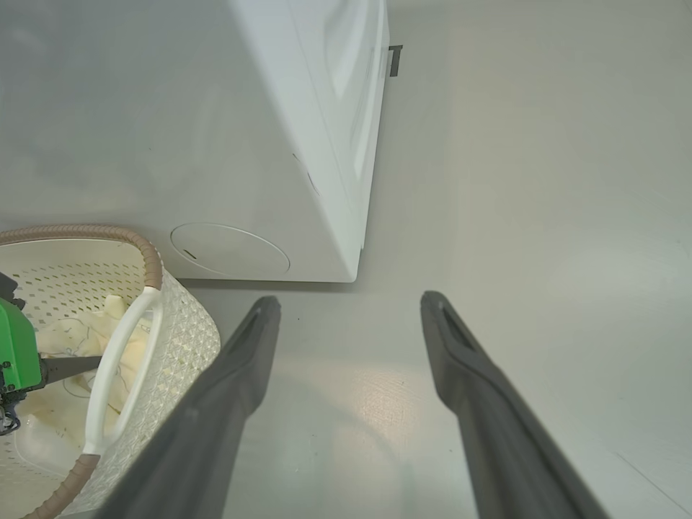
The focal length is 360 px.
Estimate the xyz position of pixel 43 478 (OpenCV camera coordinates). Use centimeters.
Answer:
(-30.0, 21.8, 34.0)

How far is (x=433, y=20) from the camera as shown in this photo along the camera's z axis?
23.04 inches

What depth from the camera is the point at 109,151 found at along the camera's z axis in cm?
22.3

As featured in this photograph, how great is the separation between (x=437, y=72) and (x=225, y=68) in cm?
45.5

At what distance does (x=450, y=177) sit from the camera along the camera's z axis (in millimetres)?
432

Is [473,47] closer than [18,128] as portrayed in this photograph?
No

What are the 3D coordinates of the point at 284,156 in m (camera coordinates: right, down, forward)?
(-0.036, -0.061, 0.209)

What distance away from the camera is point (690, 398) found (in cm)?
27.6

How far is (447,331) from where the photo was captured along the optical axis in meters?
0.087

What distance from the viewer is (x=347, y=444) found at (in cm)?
31.2

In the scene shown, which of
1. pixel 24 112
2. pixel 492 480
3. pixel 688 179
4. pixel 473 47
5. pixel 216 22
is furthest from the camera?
pixel 473 47

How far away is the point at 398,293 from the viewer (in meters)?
0.373

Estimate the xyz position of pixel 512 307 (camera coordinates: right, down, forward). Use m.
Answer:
(0.163, 0.047, 0.343)

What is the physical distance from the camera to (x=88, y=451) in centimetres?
20.6

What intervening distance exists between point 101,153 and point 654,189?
518 millimetres

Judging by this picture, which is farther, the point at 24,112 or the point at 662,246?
the point at 662,246

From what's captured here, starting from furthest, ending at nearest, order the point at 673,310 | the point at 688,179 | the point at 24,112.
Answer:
the point at 688,179 > the point at 673,310 > the point at 24,112

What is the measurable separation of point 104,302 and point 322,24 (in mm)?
389

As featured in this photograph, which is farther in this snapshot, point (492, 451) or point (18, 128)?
point (18, 128)

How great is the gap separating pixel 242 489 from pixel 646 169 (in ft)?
1.765

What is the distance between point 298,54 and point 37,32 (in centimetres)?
12.2

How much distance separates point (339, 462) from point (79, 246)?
312 millimetres

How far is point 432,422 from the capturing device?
30.7 cm
